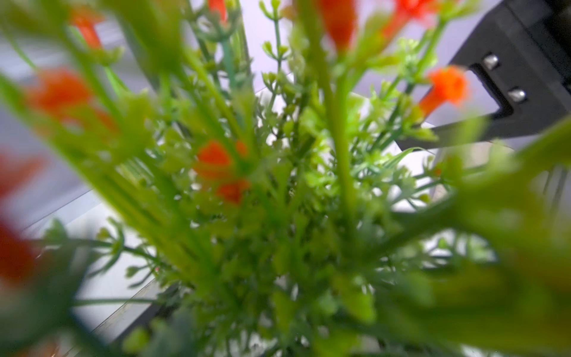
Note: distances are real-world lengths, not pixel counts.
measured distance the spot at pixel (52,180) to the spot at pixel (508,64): 72.4 cm.
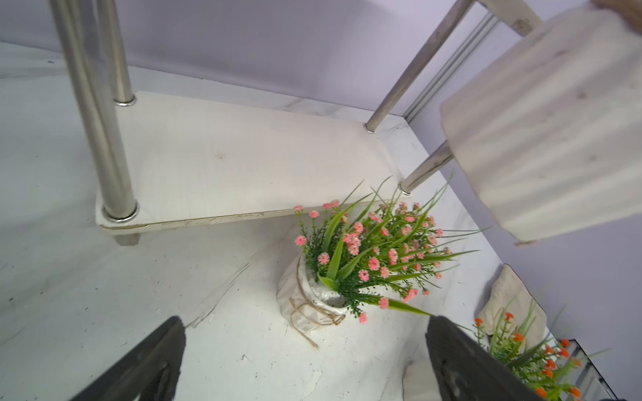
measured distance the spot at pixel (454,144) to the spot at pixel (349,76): 61.7 cm.
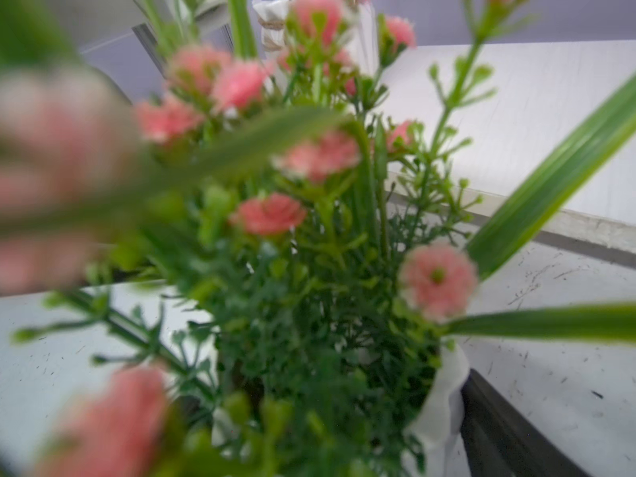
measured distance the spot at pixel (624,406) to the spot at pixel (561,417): 3.0 cm.
